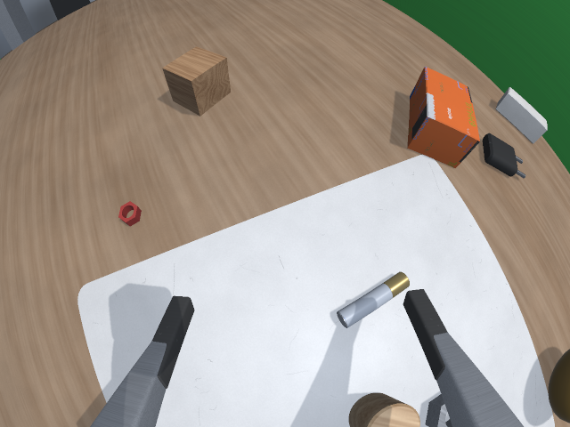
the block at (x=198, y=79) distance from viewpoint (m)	0.165
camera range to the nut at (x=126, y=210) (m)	0.154
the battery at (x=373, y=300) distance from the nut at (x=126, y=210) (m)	0.157
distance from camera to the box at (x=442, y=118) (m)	0.156
